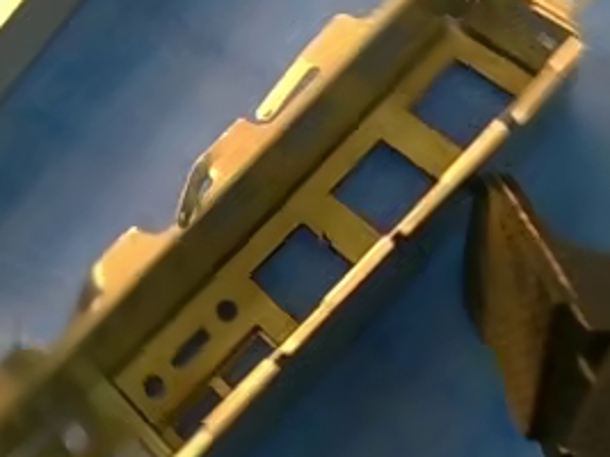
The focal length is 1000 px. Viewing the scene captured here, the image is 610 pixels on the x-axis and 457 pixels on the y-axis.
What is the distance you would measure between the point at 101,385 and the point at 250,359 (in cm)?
2.6

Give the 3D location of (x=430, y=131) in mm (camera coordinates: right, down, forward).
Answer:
(22, -18, 182)

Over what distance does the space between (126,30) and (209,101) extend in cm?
2.5

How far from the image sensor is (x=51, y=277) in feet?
0.619

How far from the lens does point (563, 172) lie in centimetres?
18.6

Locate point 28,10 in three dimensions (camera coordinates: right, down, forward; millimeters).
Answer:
(-55, -43, 191)

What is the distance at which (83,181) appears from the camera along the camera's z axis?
194 mm

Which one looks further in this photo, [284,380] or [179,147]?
[179,147]

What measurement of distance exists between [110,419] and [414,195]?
0.065 meters

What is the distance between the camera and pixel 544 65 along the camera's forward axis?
180mm

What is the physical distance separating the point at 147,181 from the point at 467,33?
0.217 feet

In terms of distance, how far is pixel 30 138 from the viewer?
0.650ft

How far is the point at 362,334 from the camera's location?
176 mm

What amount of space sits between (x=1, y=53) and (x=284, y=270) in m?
0.071

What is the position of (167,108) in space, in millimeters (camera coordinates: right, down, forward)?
(-28, -24, 198)

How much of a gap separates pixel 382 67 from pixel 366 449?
2.60 inches

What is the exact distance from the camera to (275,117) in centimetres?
17.0

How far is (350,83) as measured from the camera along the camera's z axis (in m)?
0.176

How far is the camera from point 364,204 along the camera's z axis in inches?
7.08
